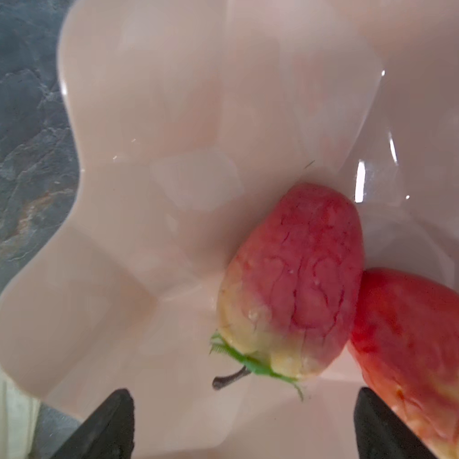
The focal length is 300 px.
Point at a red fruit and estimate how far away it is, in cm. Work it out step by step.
Location: (288, 295)
Opposite edges: (274, 371), (309, 184)
Size in the image = √((309 − 274)² + (371 − 184)²) = 190 px
Actual size ≈ 6.9 cm
Distance = focal length × actual size / size in the image = 300 × 6.9 / 190 = 10.9 cm
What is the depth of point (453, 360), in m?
0.101
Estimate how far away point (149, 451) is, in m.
0.127
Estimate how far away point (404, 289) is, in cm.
11.9
